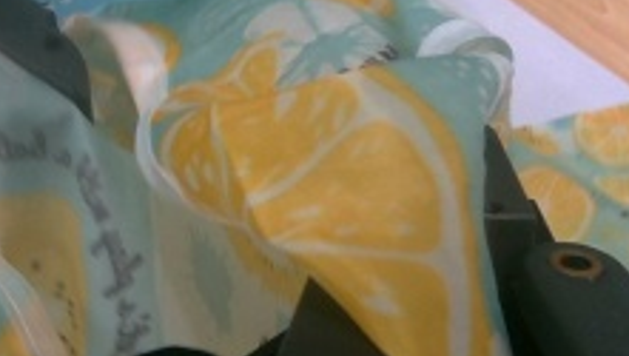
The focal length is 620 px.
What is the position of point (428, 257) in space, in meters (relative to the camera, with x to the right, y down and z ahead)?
(0.013, 0.009, 0.071)

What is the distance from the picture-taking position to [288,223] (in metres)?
0.077

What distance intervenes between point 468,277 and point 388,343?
1.3 centimetres

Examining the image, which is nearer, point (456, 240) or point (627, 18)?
point (456, 240)

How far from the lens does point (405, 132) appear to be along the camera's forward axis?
0.080m

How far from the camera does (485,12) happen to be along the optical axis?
42.4cm

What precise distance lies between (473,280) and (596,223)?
0.270 metres

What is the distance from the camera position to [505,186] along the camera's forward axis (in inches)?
3.41

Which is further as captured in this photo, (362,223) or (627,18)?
(627,18)

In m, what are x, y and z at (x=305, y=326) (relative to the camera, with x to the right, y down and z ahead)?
(-0.001, 0.016, 0.068)

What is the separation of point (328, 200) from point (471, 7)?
0.391 metres

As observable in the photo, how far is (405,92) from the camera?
0.275ft

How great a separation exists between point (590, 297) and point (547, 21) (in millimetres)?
414

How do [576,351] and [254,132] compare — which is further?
[254,132]

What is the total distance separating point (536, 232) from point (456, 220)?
1.4 cm

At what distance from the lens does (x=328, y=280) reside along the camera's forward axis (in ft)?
0.233

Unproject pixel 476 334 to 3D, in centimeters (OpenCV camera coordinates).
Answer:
(1.8, 1.7, 6.8)

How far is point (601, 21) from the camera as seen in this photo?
0.422 metres

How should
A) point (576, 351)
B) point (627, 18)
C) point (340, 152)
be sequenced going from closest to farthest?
1. point (576, 351)
2. point (340, 152)
3. point (627, 18)

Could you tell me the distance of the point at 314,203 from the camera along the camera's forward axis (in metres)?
0.077

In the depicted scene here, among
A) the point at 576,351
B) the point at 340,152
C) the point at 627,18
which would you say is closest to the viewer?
the point at 576,351

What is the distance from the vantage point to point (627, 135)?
33.4 cm

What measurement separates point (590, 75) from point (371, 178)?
34.5cm
